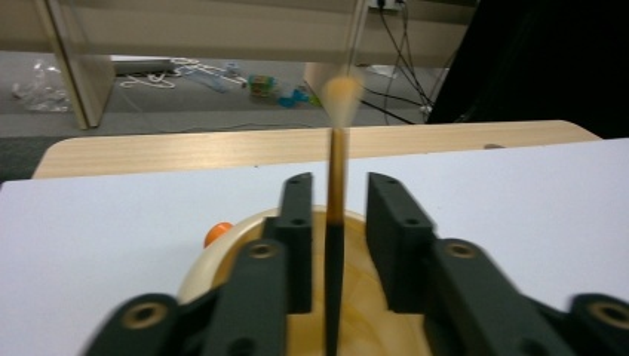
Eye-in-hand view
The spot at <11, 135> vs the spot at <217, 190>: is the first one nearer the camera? no
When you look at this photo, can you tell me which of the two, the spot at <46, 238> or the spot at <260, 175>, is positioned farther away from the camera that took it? the spot at <260, 175>
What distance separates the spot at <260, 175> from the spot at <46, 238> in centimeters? 16.7cm
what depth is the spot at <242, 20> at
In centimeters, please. 132.8cm
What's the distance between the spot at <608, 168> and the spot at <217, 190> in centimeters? 51.1cm
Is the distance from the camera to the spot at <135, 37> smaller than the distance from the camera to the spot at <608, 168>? no
